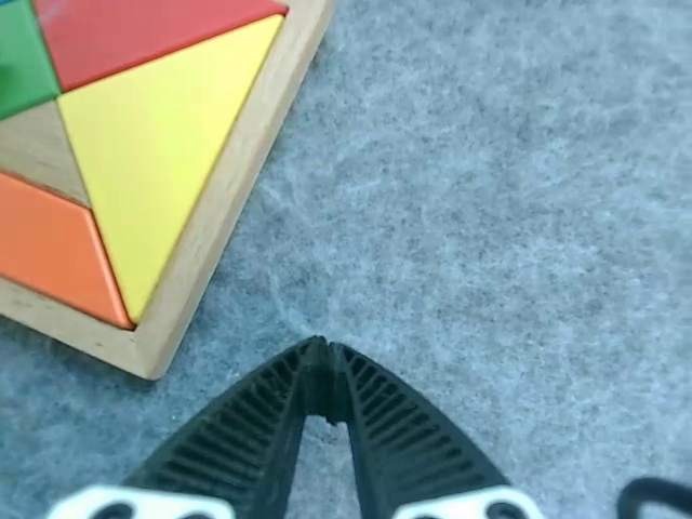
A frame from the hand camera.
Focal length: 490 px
- the yellow triangle at (162, 142) camera distance: 5 in.
- farther target (pixel (479, 275), pixel (502, 494)): Pixel (479, 275).
- pixel (218, 418) depth estimate: 4 in.
- camera depth of pixel (611, 347): 5 in.
